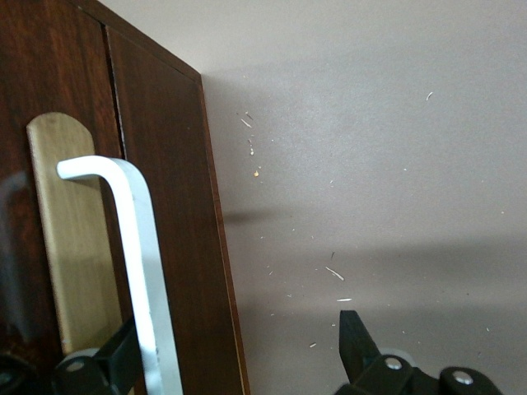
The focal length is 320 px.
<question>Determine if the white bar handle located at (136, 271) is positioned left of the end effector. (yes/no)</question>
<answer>yes</answer>
